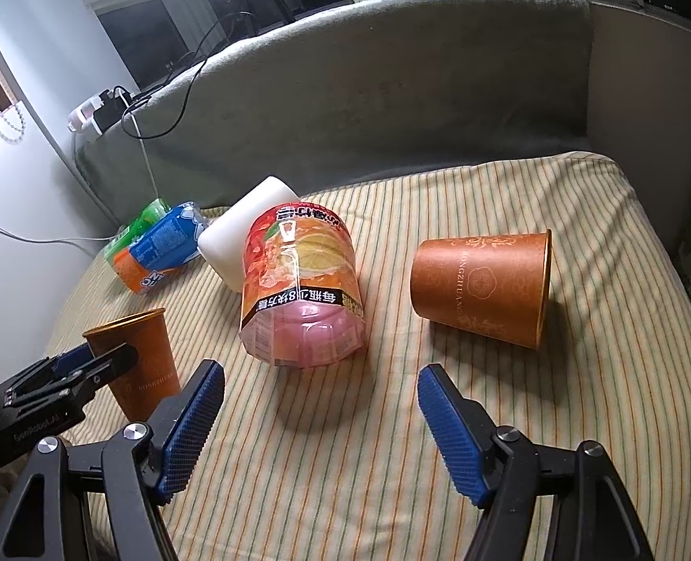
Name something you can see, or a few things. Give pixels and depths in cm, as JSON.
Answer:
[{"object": "red-labelled plastic bottle", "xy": [301, 287], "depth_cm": 17.9}]

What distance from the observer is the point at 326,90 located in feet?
1.113

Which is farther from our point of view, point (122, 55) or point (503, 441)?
point (122, 55)

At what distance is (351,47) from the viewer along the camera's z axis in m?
0.294

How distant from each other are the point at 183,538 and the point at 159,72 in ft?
3.967

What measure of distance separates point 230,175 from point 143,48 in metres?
0.791

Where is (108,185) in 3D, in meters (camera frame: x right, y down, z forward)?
(-0.453, -0.187, 0.487)

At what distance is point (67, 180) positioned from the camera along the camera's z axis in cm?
47.3

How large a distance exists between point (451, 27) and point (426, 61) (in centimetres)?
5.3

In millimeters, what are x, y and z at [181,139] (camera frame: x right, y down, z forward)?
(-239, -211, 407)

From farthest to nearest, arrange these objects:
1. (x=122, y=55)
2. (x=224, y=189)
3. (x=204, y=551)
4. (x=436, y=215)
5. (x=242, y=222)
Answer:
1. (x=122, y=55)
2. (x=224, y=189)
3. (x=436, y=215)
4. (x=242, y=222)
5. (x=204, y=551)

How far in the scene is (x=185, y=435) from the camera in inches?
2.91

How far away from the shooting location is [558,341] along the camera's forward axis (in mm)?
180

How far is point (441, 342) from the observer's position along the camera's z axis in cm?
21.2

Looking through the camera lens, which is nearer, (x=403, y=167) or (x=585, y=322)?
(x=585, y=322)

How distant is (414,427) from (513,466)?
127 millimetres

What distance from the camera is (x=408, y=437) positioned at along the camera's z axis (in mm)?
177

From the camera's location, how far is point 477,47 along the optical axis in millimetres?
265
